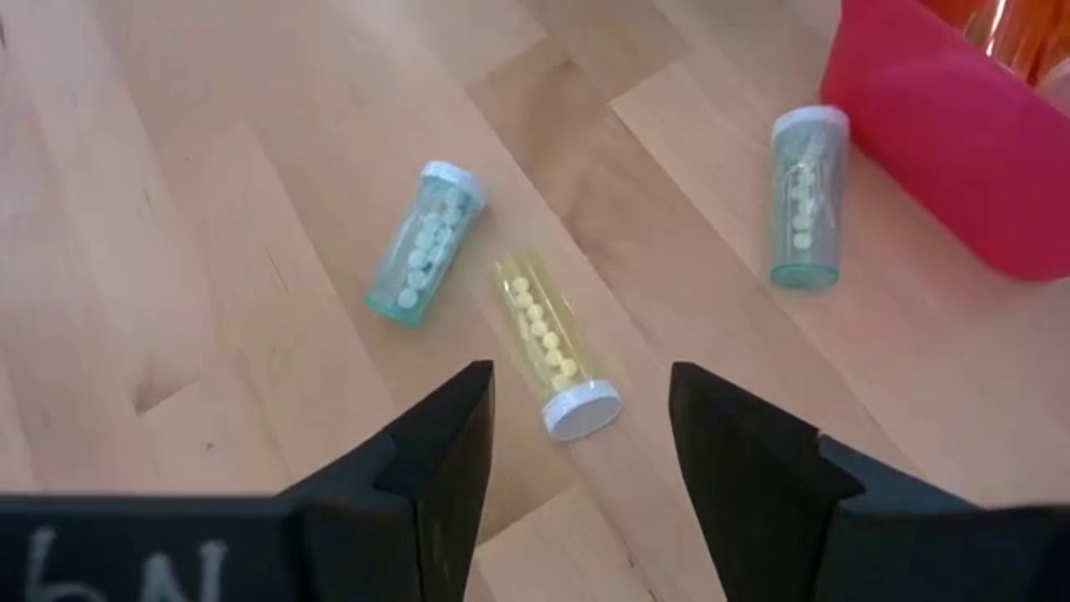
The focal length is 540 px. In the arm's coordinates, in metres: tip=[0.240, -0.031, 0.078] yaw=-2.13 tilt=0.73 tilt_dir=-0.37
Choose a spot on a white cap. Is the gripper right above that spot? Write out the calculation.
White cap: at (580, 408)
Going straight down, the gripper lands at: (606, 436)
Offset right in the image ≈ -0.008 m
Offset up in the image ≈ 0.008 m
Image right, in the arm's axes = (cos(yaw), sin(yaw)) = (cos(-2.13), sin(-2.13)) = (-0.531, -0.848)
Image up, in the arm's axes = (-sin(yaw), cos(yaw)) = (0.848, -0.531)
Move = offset right × image right + offset up × image up = -0.008 × (-0.531, -0.848) + 0.008 × (0.848, -0.531) = (0.011, 0.003) m
New position = tip + move = (0.240, -0.031) + (0.011, 0.003) = (0.251, -0.028) m
Distance to move = √(0.011² + 0.003²) = 0.011 m
Lined up (within 0.02 m)? 0.011 < 0.02, so yes
